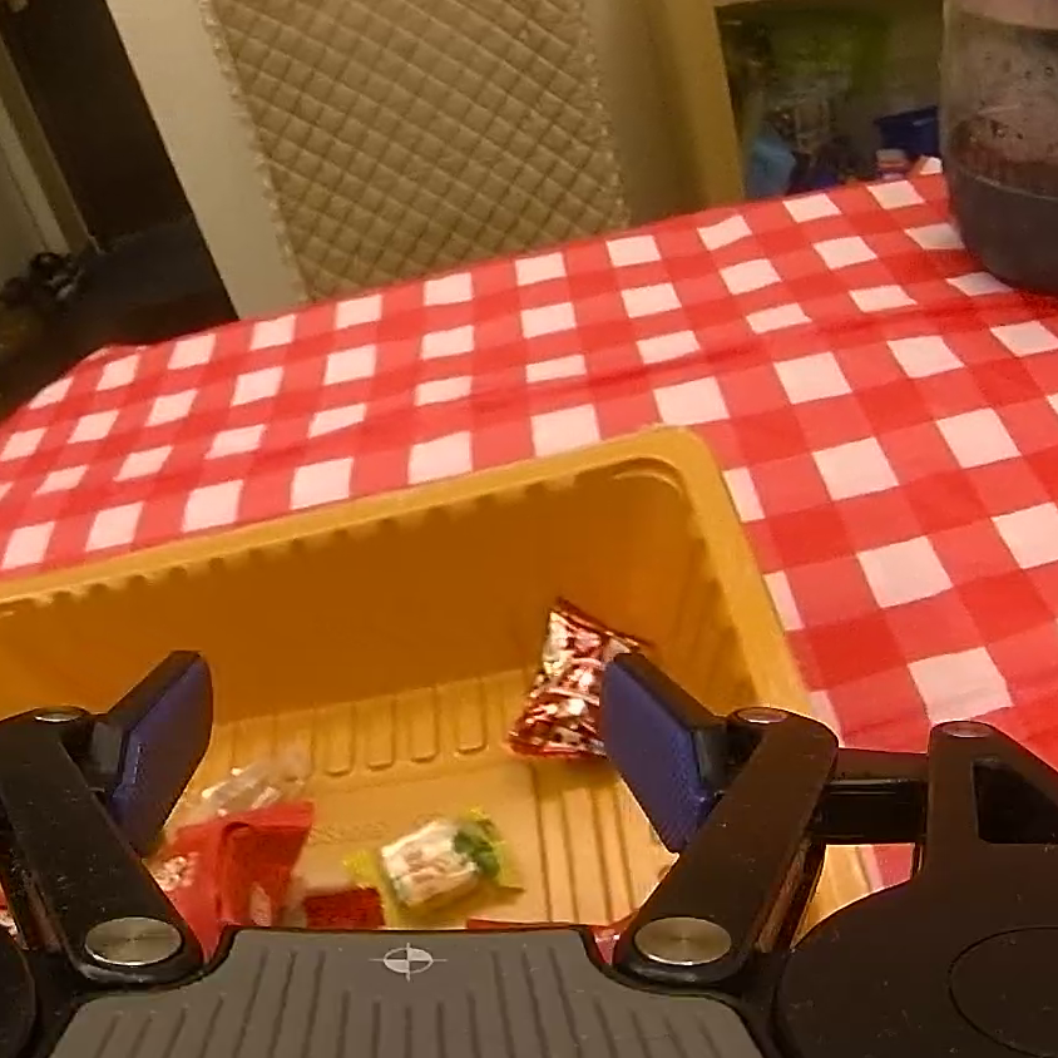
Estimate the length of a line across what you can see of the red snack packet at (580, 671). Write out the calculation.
Real span ≈ 4.4 cm
Endpoints: (547, 756), (599, 623)
Apparent span = √((599 − 547)² + (756 − 623)²) = 143 px
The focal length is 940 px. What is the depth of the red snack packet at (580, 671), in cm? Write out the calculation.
Distance = focal length × real span ÷ apparent span = 940 × 4.4 ÷ 143 = 28.9 cm
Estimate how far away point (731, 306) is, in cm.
44.7
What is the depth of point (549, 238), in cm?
111.9
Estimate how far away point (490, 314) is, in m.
0.511
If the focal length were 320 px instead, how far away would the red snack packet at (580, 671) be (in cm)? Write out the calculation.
Distance = focal length × real span ÷ apparent span = 320 × 4.4 ÷ 143 = 9.8 cm
